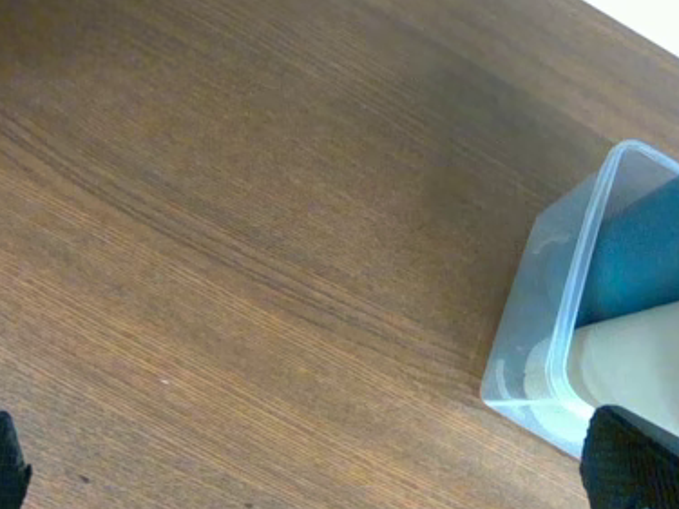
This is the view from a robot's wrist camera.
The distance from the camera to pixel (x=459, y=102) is 0.481m.
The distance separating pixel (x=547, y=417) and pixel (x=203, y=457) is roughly 0.203m.
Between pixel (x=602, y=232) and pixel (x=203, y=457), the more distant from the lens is pixel (x=602, y=232).
